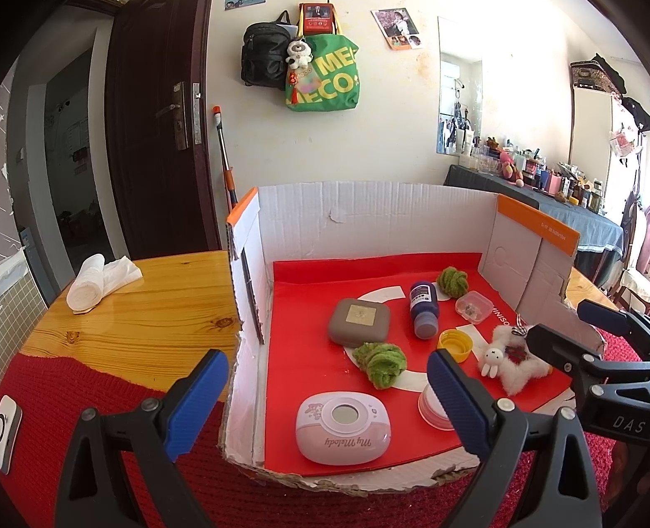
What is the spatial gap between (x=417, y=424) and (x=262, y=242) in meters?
0.208

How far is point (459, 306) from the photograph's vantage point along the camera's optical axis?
0.221 meters

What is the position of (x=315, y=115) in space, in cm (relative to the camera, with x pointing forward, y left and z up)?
(106.6, 4.7, 70.9)

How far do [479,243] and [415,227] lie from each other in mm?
93

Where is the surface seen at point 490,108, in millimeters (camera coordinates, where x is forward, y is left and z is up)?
(1039, -952, 928)

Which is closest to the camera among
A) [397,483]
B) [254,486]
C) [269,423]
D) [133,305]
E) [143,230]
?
[397,483]

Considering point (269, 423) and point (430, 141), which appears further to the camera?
point (430, 141)

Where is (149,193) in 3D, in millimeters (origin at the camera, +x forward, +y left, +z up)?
(909, 779, 329)

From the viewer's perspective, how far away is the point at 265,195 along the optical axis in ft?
0.747

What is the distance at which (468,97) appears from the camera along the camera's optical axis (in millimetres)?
1028

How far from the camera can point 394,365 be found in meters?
0.149

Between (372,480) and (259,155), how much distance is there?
1.274 meters

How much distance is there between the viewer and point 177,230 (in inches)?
37.25

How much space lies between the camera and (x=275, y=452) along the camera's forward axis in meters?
0.114

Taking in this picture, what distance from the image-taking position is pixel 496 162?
1050mm

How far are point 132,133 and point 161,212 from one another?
423 mm

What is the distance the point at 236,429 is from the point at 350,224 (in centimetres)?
20.8

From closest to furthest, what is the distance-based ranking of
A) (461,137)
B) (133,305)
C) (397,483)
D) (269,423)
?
(397,483)
(269,423)
(133,305)
(461,137)

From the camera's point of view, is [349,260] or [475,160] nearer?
[349,260]

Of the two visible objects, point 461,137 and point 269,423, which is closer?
point 269,423

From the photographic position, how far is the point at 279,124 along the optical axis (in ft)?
3.520

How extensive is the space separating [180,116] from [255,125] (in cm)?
45.0

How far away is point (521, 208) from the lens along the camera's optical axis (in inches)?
8.20
